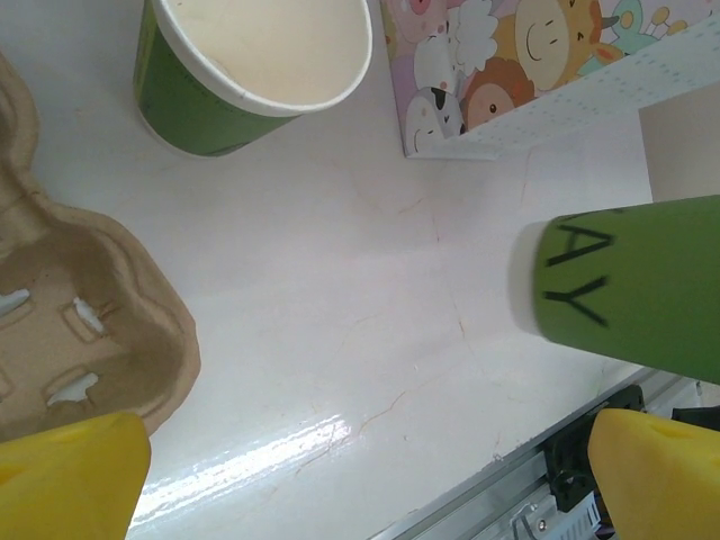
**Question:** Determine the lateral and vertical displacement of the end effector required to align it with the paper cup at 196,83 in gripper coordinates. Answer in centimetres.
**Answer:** 6.2 to the left; 6.4 up

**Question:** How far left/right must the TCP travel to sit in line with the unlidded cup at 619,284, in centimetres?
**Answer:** 10.4 to the right

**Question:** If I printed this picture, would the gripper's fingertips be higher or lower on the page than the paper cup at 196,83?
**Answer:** Lower

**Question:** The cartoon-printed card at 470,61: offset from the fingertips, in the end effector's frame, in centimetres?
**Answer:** 6.7 to the right; 7.0 up; 24.3 forward

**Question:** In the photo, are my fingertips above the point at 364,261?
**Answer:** No

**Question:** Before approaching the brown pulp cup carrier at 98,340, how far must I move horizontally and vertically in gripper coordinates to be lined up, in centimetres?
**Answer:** 12.8 to the left; 5.0 down

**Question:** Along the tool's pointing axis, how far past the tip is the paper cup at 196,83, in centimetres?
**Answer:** 10.3

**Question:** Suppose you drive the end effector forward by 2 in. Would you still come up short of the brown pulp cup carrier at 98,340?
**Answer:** Yes

